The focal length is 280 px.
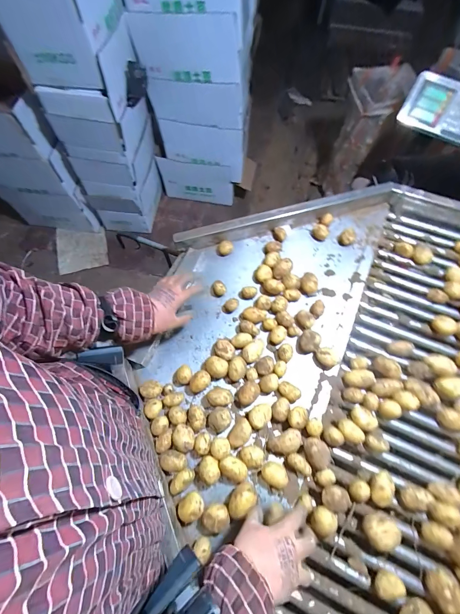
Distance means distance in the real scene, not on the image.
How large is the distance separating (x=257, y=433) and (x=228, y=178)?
49.99 inches

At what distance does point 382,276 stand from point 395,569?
0.535 meters

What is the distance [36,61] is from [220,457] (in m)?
1.112

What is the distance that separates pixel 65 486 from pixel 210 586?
24.2 cm

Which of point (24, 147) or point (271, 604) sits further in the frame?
point (24, 147)

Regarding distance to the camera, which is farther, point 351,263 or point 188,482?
point 351,263

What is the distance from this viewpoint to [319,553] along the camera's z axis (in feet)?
1.481

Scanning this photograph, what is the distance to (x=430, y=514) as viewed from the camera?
44.8 centimetres

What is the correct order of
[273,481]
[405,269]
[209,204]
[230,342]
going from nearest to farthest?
[273,481]
[230,342]
[405,269]
[209,204]

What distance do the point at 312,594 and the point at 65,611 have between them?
17.18 inches

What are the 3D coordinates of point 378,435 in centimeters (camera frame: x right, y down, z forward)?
(26.5, 23.0, 49.9)

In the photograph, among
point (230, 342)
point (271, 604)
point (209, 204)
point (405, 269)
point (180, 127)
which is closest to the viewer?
point (271, 604)

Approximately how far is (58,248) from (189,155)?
814mm

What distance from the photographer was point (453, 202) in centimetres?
65.5

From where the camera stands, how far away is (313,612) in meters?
0.421

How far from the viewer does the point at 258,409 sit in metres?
0.517

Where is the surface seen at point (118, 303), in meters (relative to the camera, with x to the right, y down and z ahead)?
(-0.181, -0.006, 0.467)

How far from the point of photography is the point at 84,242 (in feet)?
4.796

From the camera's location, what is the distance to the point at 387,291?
0.631 metres

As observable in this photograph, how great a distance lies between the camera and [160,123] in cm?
119.6

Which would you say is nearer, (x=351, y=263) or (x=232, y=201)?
(x=351, y=263)

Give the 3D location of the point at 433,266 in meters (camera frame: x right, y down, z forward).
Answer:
(0.472, -0.093, 0.644)

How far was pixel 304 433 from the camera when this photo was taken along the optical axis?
0.509 meters
